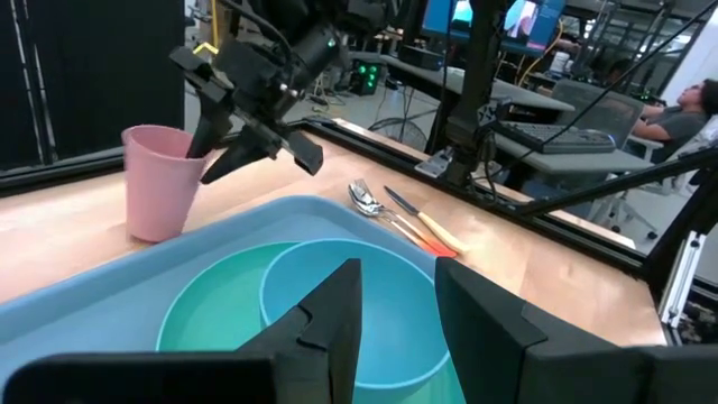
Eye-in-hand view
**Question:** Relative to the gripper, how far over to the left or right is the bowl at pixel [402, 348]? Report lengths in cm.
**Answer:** 2.3 cm right.

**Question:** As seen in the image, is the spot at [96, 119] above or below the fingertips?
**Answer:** Above.

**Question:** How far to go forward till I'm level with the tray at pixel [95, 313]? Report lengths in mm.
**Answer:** Around 155 mm.

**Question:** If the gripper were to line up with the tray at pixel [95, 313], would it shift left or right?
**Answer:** Left.

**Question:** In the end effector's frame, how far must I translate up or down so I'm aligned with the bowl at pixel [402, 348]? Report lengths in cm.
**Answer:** 15.8 cm down.

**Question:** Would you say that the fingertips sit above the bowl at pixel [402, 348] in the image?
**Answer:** Yes.

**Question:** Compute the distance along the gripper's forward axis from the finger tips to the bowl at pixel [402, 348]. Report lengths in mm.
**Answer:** Around 145 mm.

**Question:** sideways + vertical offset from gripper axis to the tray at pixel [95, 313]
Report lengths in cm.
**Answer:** 23.4 cm left, then 13.2 cm down.

